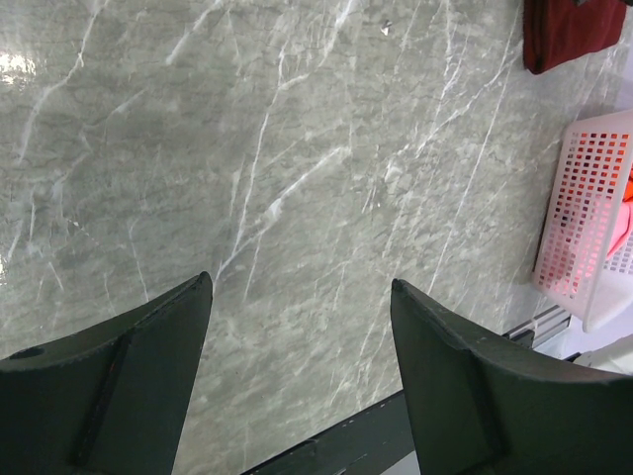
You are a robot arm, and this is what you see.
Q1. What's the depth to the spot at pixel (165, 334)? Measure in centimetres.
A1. 11 centimetres

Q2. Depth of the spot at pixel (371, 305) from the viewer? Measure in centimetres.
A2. 43 centimetres

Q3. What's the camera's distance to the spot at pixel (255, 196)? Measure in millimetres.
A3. 306 millimetres

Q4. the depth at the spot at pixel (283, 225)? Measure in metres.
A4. 0.33 metres

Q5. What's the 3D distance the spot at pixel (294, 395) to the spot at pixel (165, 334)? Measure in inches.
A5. 12 inches

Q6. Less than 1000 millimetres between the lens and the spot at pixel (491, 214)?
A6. Yes

